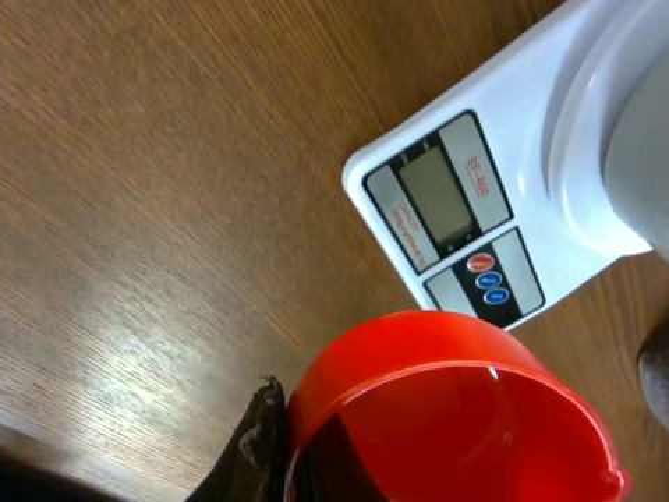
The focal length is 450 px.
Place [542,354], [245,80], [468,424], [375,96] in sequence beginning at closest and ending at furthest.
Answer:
[468,424] < [245,80] < [375,96] < [542,354]

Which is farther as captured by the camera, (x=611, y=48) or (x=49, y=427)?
(x=49, y=427)

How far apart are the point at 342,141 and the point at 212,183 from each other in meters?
0.060

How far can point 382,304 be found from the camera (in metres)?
0.259

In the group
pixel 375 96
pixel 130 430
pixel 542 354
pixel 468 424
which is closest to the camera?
pixel 468 424

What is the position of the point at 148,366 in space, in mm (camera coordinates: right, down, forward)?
(-94, 58, 222)

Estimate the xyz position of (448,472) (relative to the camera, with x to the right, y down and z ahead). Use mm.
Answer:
(24, 48, 99)

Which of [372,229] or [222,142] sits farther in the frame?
[372,229]

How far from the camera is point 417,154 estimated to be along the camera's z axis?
19.9 cm

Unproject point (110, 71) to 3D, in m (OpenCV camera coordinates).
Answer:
(-0.081, -0.065, 0.157)

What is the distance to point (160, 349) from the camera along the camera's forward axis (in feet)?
0.724

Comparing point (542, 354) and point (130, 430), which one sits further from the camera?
point (542, 354)

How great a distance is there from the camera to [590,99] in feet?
0.643

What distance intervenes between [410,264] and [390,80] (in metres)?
0.089

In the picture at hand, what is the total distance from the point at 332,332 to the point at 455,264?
0.250 ft

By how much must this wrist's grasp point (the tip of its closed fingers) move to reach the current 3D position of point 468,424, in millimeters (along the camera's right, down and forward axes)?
(37, 3, 4)

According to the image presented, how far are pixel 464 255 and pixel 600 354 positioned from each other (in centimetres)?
20.8

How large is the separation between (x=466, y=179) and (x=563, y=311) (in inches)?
6.56

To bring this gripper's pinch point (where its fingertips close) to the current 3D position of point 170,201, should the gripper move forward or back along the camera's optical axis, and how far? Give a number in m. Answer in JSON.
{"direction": "forward", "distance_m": 0.093}

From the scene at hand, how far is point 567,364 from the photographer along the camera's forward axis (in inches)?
14.15

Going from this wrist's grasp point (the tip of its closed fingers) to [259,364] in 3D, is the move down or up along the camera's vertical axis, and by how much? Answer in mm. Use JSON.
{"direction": "down", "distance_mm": 29}

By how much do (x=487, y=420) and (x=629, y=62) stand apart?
6.77 inches

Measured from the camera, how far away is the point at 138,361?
0.720 ft

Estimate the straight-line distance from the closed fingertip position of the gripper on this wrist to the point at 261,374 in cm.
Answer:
16.4

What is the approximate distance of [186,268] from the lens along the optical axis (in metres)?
0.205

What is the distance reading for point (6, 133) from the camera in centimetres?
15.4

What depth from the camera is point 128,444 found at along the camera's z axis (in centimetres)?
24.2
